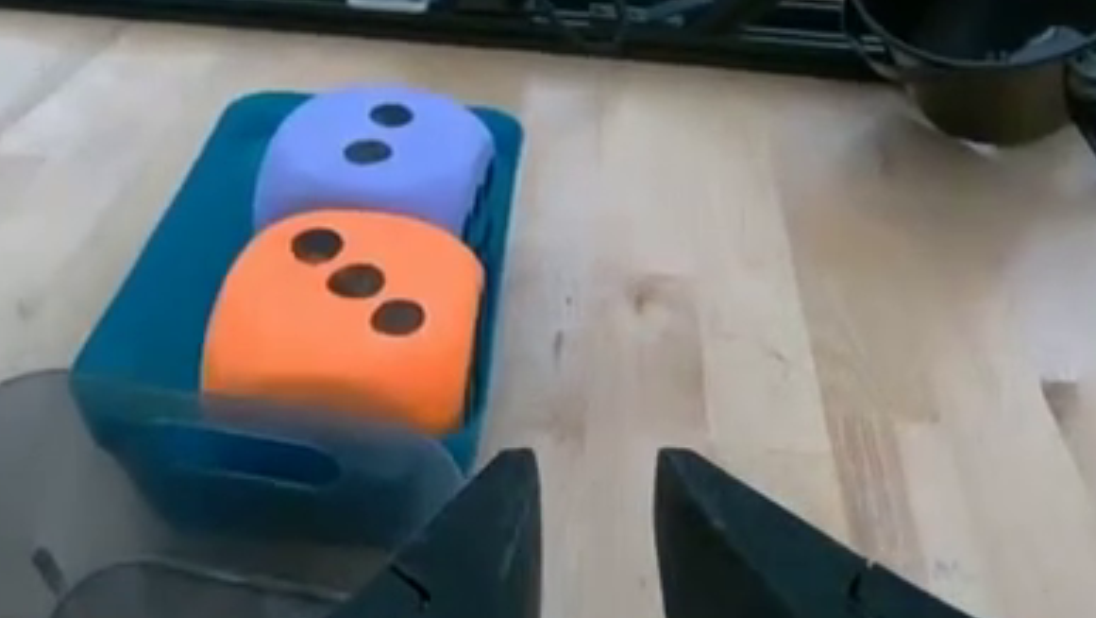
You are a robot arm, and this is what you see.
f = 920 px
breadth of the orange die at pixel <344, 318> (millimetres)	78
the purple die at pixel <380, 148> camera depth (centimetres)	33.9
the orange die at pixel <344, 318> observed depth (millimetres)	272
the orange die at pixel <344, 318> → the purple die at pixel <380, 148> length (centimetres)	9.2
